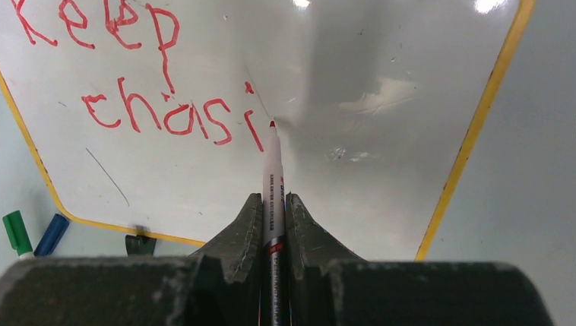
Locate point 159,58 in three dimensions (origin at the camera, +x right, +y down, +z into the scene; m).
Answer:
(-0.073, -0.059, 0.182)

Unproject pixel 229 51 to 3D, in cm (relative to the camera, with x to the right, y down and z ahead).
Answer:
(-3.1, -5.9, 17.3)

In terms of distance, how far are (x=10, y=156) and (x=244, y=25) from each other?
31.7cm

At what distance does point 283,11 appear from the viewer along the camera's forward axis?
0.517 feet

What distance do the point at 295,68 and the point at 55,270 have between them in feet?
0.505

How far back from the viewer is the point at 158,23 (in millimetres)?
171

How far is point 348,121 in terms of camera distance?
183 mm

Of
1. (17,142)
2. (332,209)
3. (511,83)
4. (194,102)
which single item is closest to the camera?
(194,102)

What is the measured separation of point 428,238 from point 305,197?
86mm

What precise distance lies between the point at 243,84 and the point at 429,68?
0.096 meters

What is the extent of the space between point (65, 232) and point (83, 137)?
13.0 centimetres

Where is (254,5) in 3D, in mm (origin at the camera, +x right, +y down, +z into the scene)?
(-17, -77, 158)

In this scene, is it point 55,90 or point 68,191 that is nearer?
point 55,90

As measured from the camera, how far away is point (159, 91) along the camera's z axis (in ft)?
0.635

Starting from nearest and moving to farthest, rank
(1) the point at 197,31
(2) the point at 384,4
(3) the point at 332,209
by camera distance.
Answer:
1. (2) the point at 384,4
2. (1) the point at 197,31
3. (3) the point at 332,209

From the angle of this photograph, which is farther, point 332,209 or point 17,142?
point 17,142

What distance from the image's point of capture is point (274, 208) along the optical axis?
125mm

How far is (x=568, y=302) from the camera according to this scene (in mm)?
256

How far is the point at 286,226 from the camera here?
117 mm

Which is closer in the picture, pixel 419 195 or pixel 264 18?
pixel 264 18

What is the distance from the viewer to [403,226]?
0.711 feet

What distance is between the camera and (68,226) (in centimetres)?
30.1

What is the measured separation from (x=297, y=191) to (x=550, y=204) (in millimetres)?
219
